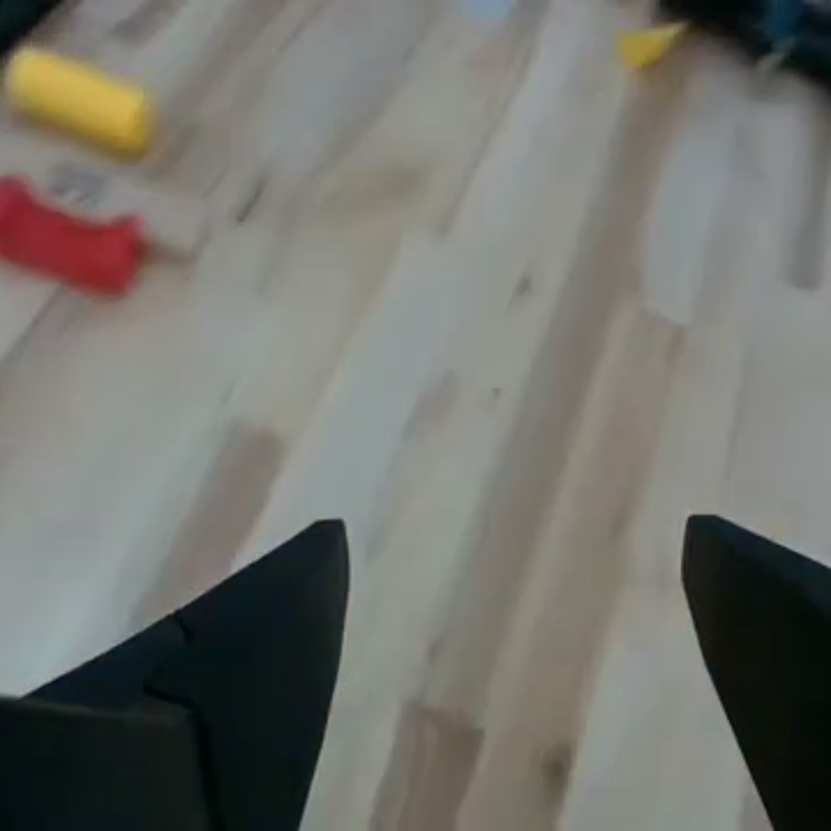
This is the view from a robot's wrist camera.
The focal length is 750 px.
[request] The red block at (86, 252) left of the gripper?
[reply] yes
[request] Distance and direction, both horizontal and vertical, from the gripper's aim to the yellow cylinder?
[reply] left: 19.6 cm; up: 8.3 cm
[request] How far ahead of the fingertips, along the gripper's axis, is the yellow cylinder?
[reply] 29.6 cm
[request] how much further forward from fingertips to the red block at (86, 252)
[reply] 25.1 cm
